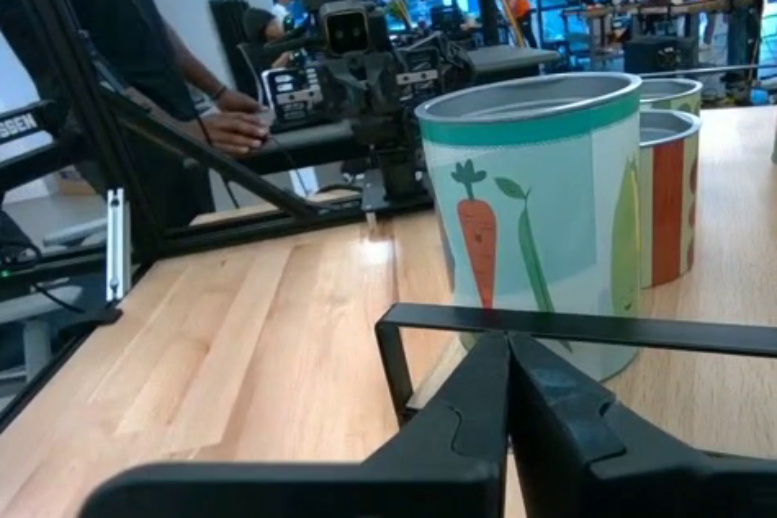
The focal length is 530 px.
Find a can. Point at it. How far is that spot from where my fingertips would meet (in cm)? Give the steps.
Where the fingertips would meet: at (513, 351), depth ≈ 10.9 cm
Can: at (527, 139), depth ≈ 13.3 cm
Ahead = object depth − fingertip depth = 13.3 − 10.9 = 2.4 cm
Right of the fingertips ≈ 0.6 cm
Down from the fingertips ≈ -4.9 cm
Total distance = √(ahead² + right² + down²) = √(2.4² + 0.6² + (-4.9)²) = 5.5 cm
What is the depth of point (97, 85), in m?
0.64
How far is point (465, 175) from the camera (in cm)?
14.3
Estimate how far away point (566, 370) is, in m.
0.09
